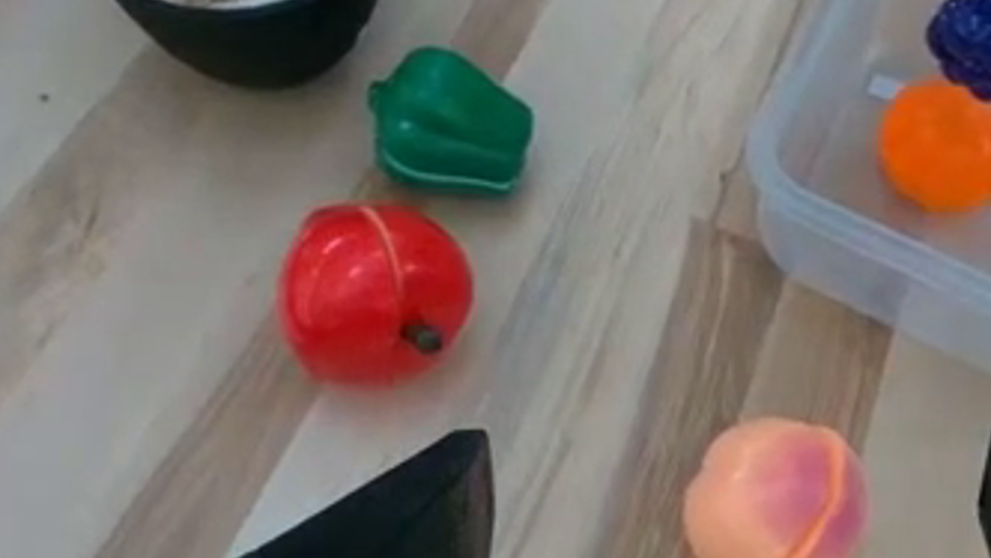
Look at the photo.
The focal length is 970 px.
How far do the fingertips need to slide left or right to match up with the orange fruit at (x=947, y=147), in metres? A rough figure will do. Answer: right 0.10 metres
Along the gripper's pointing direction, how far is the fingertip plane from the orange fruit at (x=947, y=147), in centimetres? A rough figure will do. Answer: 26 centimetres
